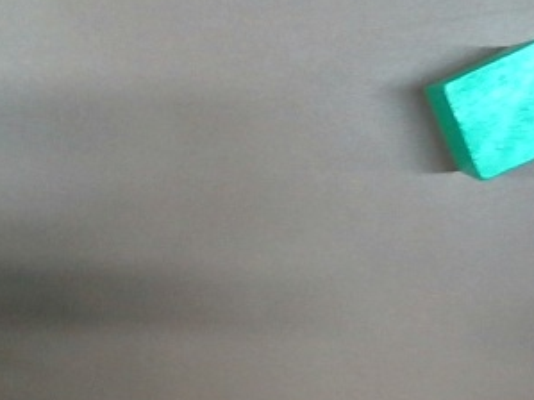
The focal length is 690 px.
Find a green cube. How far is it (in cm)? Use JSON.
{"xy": [502, 111], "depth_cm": 31.0}
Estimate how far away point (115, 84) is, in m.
0.359
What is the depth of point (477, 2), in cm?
34.4
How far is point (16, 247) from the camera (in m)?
0.383
